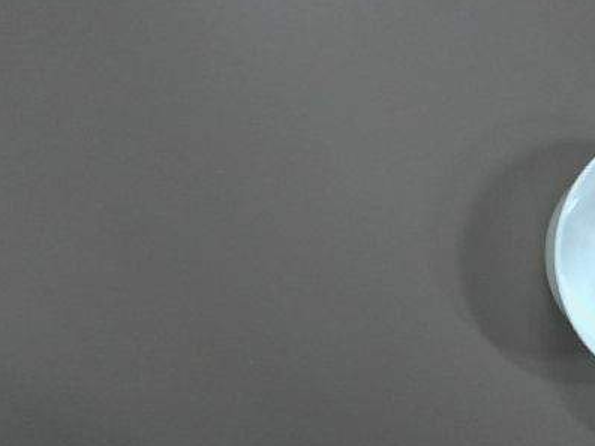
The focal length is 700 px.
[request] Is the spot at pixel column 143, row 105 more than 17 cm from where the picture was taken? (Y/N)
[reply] Y
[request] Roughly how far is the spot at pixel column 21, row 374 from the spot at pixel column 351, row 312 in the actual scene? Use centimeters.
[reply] 15.2 cm
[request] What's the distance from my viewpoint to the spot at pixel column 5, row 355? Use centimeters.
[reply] 33.0 cm
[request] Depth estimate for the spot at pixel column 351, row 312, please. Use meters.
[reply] 0.332 m
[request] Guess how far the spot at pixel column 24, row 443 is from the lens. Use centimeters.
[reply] 32.8 cm
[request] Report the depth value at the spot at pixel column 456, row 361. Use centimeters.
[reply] 33.1 cm
